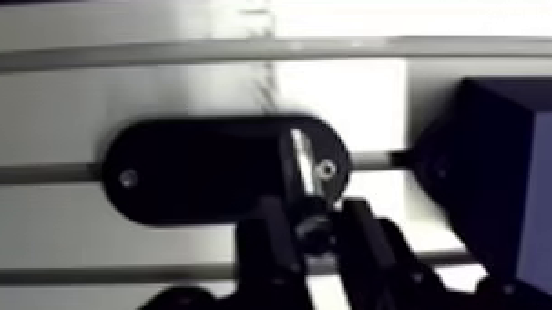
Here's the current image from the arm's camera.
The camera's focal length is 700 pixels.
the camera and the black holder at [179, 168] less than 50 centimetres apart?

Yes

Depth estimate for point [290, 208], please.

17.7 centimetres

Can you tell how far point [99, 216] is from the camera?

29.8 centimetres

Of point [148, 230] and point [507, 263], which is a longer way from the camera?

Point [148, 230]

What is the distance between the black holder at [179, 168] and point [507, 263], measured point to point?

13.7 centimetres

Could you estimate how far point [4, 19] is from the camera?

26.9 centimetres

